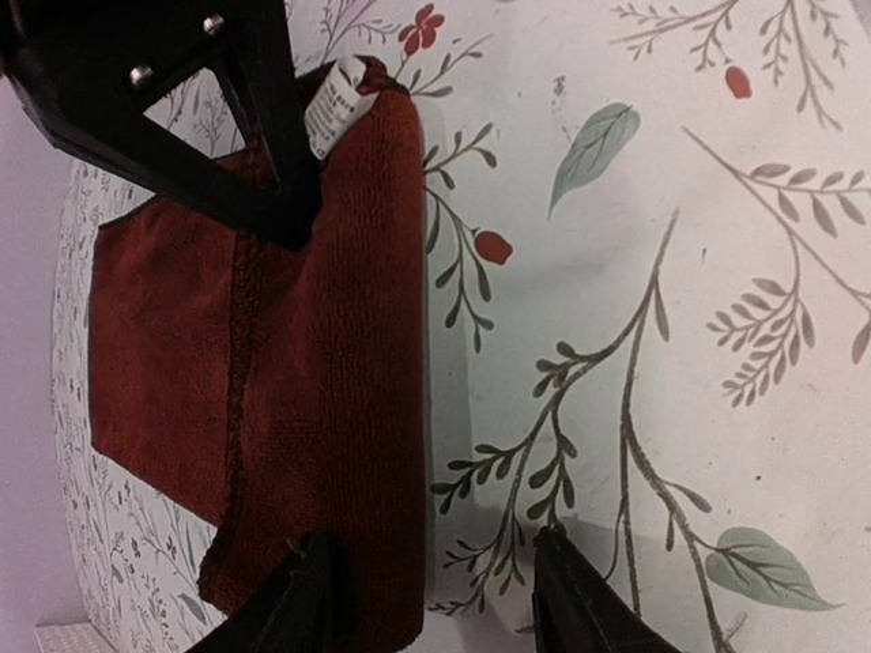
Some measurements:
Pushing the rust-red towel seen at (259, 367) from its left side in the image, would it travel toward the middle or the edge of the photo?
the middle
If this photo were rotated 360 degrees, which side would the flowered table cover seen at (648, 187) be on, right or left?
right
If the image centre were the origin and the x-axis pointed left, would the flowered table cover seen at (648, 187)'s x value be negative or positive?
negative
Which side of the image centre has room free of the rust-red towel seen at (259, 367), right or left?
right
